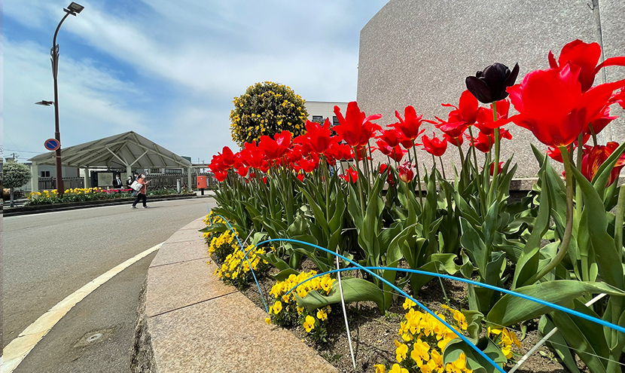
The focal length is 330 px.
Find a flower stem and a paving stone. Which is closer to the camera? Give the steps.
Flower stem: pixel (568, 218), depth ≈ 59.9 cm
Paving stone: pixel (182, 285), depth ≈ 114.2 cm
Depths: 59.9 < 114.2
Answer: flower stem
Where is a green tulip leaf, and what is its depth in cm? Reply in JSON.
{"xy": [348, 293], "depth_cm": 82.8}
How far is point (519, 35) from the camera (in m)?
1.557
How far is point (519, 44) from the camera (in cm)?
155.7
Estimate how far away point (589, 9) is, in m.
1.320
